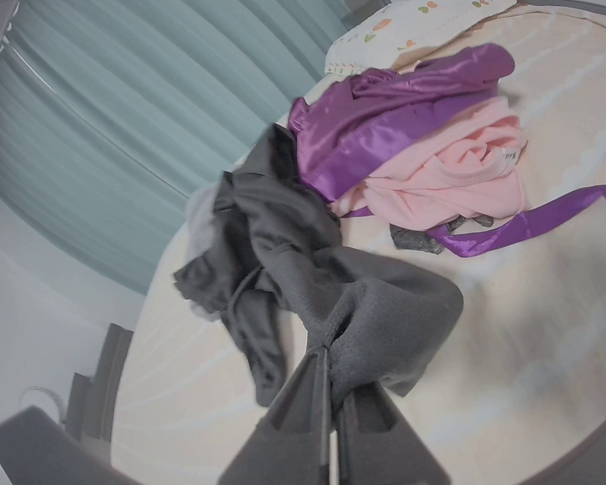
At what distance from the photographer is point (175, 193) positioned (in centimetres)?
147.0

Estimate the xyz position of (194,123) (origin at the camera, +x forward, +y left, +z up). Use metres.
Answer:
(1.164, 0.684, 0.722)

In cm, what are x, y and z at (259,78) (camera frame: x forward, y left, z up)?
(103.8, 27.0, 92.4)

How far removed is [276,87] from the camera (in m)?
1.083

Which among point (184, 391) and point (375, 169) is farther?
point (184, 391)

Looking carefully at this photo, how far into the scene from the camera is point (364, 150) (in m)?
0.171

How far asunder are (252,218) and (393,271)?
0.467 feet

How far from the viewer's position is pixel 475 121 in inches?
4.71

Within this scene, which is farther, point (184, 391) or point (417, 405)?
point (184, 391)

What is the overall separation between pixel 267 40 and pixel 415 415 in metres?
1.464

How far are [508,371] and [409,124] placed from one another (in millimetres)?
184

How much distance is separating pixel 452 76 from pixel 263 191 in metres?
0.201

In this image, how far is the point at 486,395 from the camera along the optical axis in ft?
0.259

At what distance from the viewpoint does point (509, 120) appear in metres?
0.109

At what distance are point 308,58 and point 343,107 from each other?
3.955 feet

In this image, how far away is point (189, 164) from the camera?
1.337m

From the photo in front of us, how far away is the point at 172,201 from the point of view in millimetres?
1506

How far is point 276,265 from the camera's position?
0.160m

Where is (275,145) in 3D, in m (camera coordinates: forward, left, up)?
(0.221, 0.031, 0.104)

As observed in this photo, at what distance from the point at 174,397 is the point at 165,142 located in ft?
4.729

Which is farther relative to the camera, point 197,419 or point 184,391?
point 184,391

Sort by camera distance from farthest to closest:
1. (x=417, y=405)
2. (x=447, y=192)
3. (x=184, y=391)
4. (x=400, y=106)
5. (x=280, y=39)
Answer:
(x=280, y=39), (x=184, y=391), (x=400, y=106), (x=447, y=192), (x=417, y=405)

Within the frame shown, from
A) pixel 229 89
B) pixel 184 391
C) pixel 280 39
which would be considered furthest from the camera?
pixel 229 89
